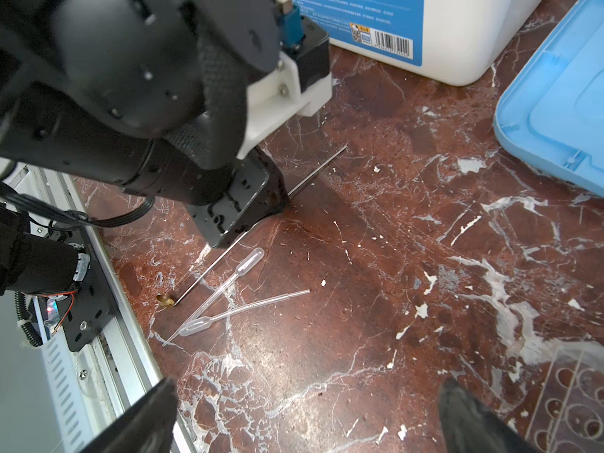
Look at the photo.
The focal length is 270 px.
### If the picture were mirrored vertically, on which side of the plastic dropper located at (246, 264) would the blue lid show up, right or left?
right

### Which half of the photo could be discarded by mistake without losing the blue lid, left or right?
left

